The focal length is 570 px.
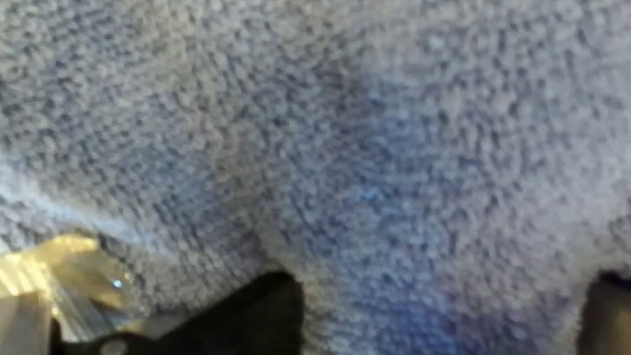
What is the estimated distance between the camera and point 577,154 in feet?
0.375

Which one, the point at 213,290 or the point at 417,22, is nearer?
the point at 417,22

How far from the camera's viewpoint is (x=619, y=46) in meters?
0.107

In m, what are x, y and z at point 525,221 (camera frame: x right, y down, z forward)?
(0.044, 0.009, 0.120)

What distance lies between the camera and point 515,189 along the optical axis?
117 millimetres

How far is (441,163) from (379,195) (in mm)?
14

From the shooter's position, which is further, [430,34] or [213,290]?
[213,290]

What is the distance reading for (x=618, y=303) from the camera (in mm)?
103

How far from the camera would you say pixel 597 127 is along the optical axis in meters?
0.112

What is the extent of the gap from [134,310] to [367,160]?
2.64 inches

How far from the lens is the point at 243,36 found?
11.0cm

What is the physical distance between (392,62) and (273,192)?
38 millimetres

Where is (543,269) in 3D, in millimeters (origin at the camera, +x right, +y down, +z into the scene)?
(50, 20, 124)

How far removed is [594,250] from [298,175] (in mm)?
65

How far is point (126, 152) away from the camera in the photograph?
0.124m

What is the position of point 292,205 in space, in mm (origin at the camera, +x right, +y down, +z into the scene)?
(-5, 6, 125)

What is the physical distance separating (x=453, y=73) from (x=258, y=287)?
60mm

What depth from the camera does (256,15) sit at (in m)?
0.108

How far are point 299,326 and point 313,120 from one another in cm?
4.3

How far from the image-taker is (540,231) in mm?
121
